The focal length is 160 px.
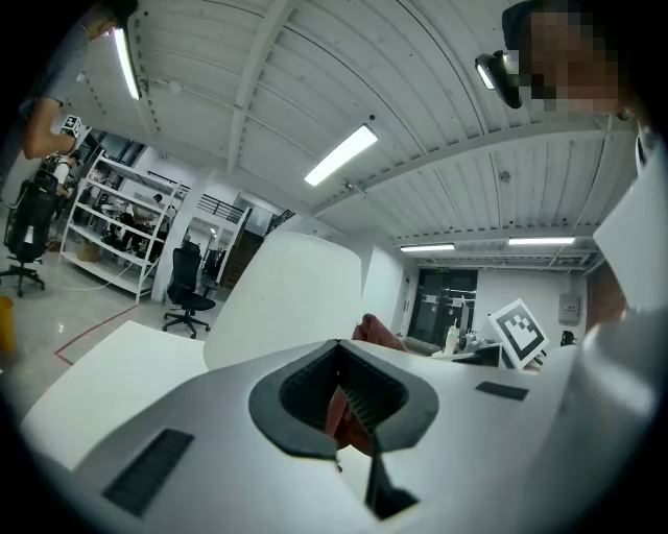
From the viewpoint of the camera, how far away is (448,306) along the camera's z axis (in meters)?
3.75

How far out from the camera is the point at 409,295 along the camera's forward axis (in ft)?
14.40

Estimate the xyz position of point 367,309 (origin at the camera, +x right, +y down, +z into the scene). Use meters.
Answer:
(0.729, 0.966, 3.355)

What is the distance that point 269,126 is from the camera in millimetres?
1569

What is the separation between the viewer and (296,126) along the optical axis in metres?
1.61

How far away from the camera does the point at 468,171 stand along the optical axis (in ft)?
4.81

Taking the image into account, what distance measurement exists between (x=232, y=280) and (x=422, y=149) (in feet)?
18.61

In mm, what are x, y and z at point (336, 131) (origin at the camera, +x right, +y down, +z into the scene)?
(23, -1632, 1585)

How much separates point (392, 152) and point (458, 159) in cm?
78.1

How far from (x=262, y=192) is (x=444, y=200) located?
3.37 meters

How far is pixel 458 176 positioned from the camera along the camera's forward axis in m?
1.60

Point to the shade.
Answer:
(286, 298)

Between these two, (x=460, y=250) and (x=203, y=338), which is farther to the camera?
(x=460, y=250)

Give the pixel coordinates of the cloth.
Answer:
[379, 333]

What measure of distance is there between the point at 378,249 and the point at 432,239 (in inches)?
48.61

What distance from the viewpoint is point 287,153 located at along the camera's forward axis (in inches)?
83.42

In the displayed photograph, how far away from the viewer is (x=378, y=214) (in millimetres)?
3101

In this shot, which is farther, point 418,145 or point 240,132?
point 240,132
